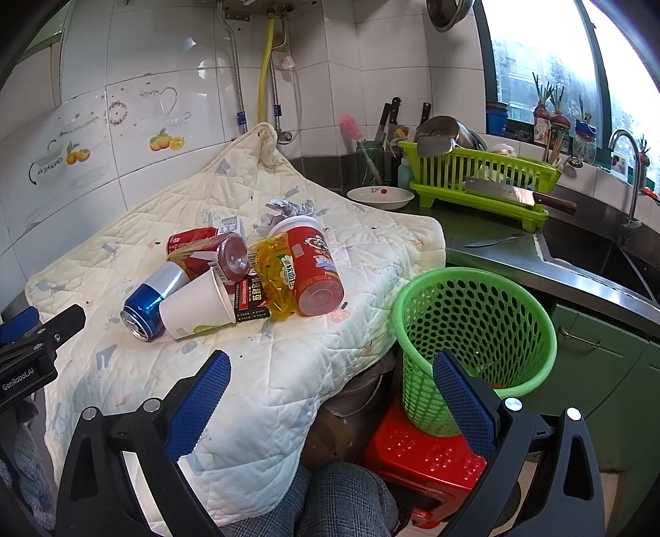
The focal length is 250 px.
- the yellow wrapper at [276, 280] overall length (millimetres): 100
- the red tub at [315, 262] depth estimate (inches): 12
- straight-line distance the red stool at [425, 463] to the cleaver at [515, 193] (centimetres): 61
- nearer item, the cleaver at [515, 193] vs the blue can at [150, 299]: blue can
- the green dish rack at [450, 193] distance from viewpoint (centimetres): 57
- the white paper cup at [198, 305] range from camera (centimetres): 27
